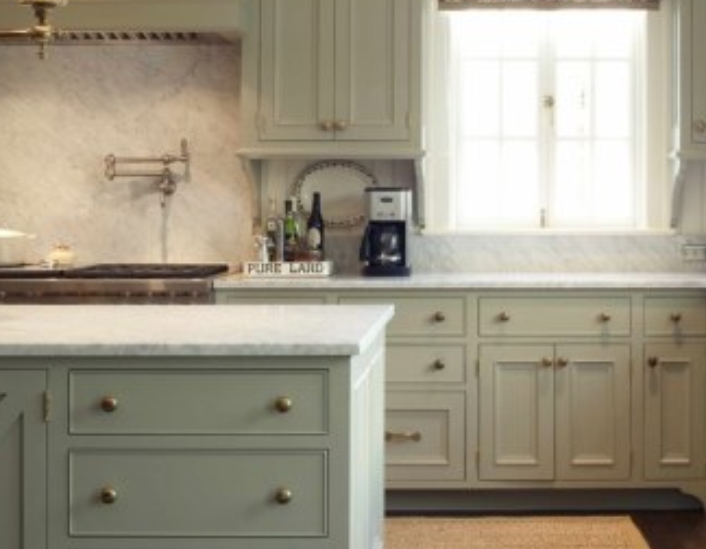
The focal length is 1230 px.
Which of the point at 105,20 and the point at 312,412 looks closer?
the point at 312,412

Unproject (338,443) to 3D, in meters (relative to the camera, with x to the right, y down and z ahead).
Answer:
(-0.03, 0.37, 2.72)

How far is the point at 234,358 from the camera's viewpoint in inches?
108

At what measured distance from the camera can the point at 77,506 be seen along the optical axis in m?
2.78

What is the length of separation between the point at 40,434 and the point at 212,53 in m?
2.84

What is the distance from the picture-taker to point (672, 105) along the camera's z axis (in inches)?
202

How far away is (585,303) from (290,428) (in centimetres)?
219

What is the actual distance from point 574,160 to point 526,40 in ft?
1.83

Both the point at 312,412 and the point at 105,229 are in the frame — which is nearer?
the point at 312,412

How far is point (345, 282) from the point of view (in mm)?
4752

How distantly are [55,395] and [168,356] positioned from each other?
0.27m

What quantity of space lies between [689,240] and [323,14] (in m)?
1.80

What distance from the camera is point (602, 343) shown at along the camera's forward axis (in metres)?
4.67

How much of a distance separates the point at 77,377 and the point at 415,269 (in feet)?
8.73

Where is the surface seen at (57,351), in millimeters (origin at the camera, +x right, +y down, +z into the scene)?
(-639, 168, 2743)

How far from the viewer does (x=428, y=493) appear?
4835 millimetres

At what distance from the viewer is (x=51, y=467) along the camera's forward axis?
2781 millimetres

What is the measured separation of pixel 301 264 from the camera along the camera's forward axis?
194 inches

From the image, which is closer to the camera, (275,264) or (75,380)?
(75,380)

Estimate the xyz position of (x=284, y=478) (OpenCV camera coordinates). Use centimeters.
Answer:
(-15, 45, 274)

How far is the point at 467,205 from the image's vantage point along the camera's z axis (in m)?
5.36
